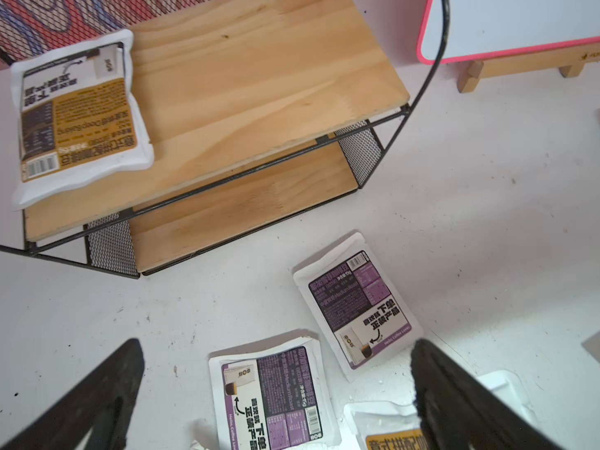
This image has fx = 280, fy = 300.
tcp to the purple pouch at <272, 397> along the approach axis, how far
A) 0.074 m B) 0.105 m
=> B
